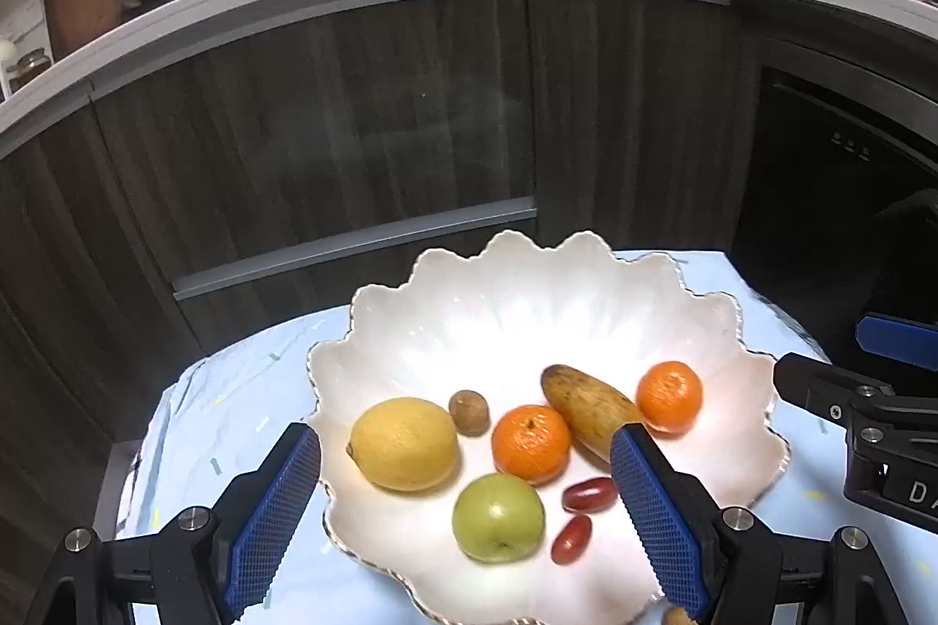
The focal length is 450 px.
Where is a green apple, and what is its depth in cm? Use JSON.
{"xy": [497, 516], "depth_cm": 19.7}
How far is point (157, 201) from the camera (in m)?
0.50
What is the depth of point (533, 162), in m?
0.61
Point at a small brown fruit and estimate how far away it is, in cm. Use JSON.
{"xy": [470, 413], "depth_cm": 27.2}
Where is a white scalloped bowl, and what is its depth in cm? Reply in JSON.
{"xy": [470, 309], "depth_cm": 33.9}
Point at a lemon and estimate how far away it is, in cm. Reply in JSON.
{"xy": [401, 443], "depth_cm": 22.5}
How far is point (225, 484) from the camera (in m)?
0.26
